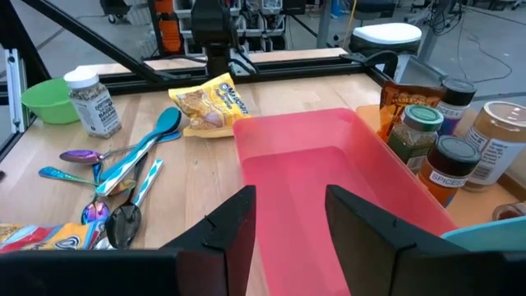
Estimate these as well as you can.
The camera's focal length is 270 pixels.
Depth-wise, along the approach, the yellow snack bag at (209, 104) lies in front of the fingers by 351mm.
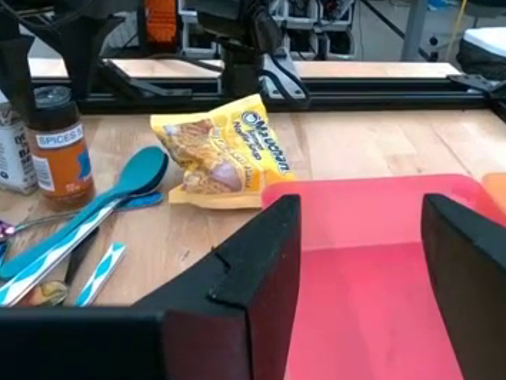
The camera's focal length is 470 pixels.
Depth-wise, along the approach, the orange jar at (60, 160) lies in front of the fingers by 262mm.
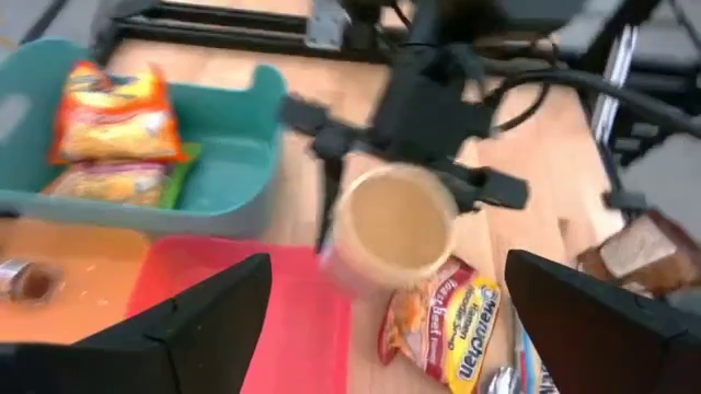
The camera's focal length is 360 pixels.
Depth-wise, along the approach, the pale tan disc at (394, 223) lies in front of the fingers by 76mm.
